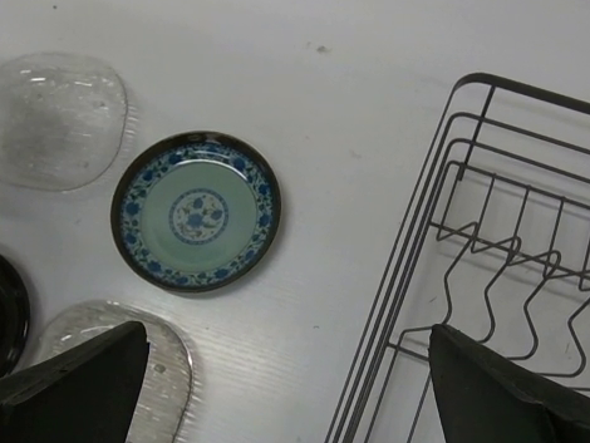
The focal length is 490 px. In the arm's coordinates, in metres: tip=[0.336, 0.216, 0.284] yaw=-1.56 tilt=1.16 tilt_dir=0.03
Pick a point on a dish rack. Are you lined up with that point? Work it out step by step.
Dish rack: pixel (542, 242)
Where the gripper would land if lowered vertically: (317, 387)
Error right in the picture ≈ 0.197 m
Error up in the picture ≈ 0.122 m
Picture right, in the arm's axes = (cos(yaw), sin(yaw)) = (cos(-1.56), sin(-1.56)) = (0.011, -1.000)
Picture up, in the arm's axes = (-sin(yaw), cos(yaw)) = (1.000, 0.011)
Move = error right × picture right + error up × picture up = 0.197 × (0.011, -1.000) + 0.122 × (1.000, 0.011) = (0.124, -0.196) m
Goal = tip + move = (0.336, 0.216) + (0.124, -0.196) = (0.460, 0.020) m
Length of the move = √(0.124² + (-0.196)²) = 0.232 m
Lined up (within 0.02 m)? 0.232 ≥ 0.02, so no
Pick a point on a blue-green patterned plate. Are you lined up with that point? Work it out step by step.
Blue-green patterned plate: pixel (197, 200)
Where the gripper would land if lowered vertically: (317, 387)
Error right in the picture ≈ -0.106 m
Error up in the picture ≈ 0.164 m
Picture right, in the arm's axes = (cos(yaw), sin(yaw)) = (cos(-1.56), sin(-1.56)) = (0.011, -1.000)
Picture up, in the arm's axes = (-sin(yaw), cos(yaw)) = (1.000, 0.011)
Move = error right × picture right + error up × picture up = -0.106 × (0.011, -1.000) + 0.164 × (1.000, 0.011) = (0.163, 0.108) m
Goal = tip + move = (0.336, 0.216) + (0.163, 0.108) = (0.499, 0.324) m
Length of the move = √(0.163² + 0.108²) = 0.196 m
Lined up (within 0.02 m)? 0.196 ≥ 0.02, so no
